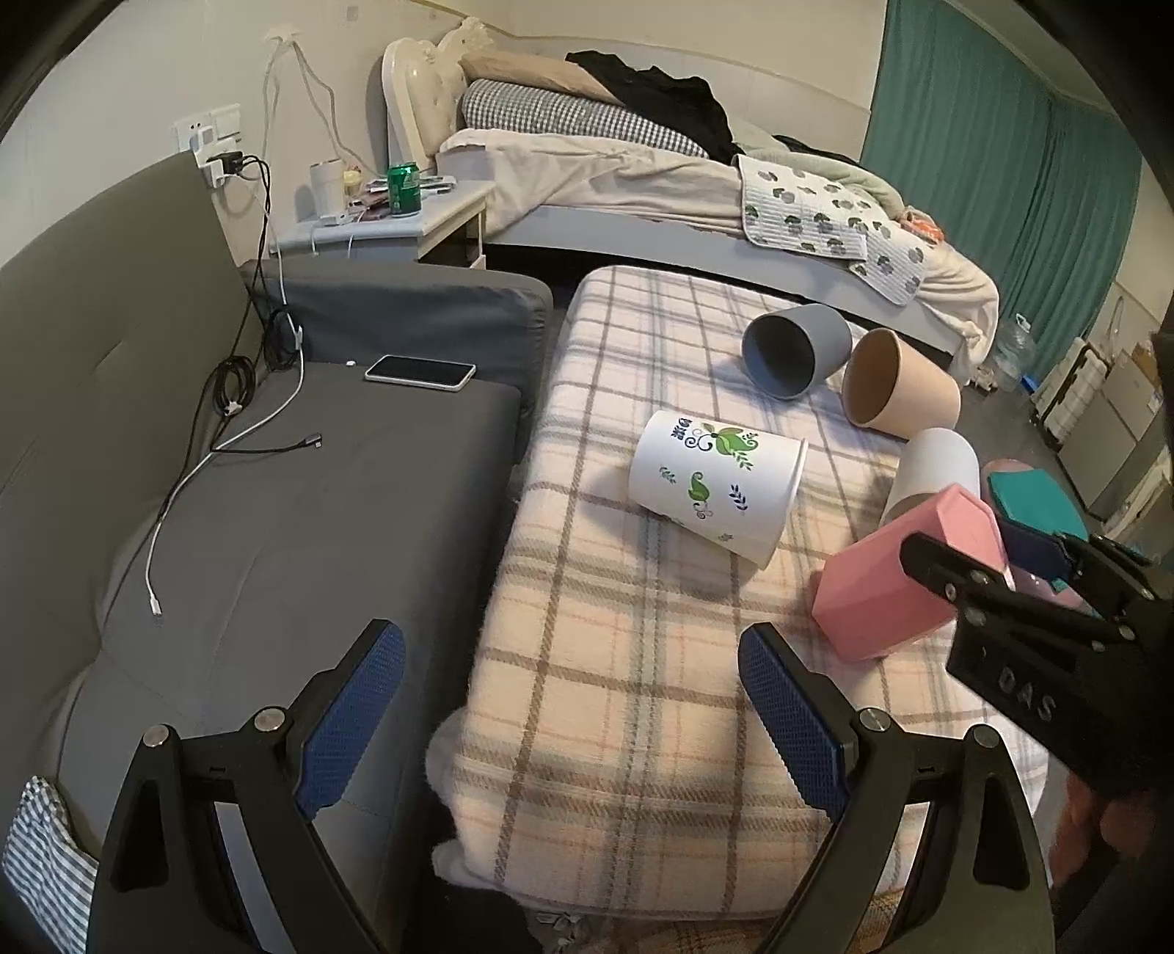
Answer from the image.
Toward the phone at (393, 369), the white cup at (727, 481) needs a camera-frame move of 343 millimetres to the left, 195 millimetres up and 438 millimetres forward.
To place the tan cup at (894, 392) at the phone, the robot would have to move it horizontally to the left in the image.
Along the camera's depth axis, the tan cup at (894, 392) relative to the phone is closer.
